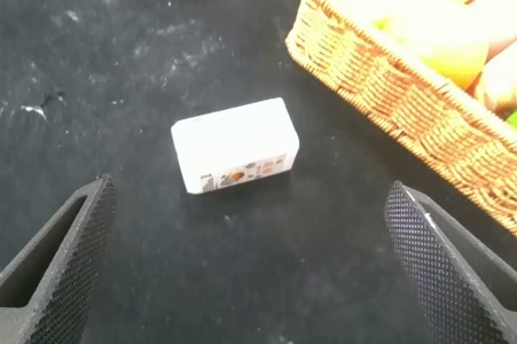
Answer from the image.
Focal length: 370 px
depth to the small white box seen at (236, 143)	25.2 centimetres
the small white box seen at (236, 143) width estimate	5.3 centimetres
the small white box seen at (236, 143) len	8.2 centimetres
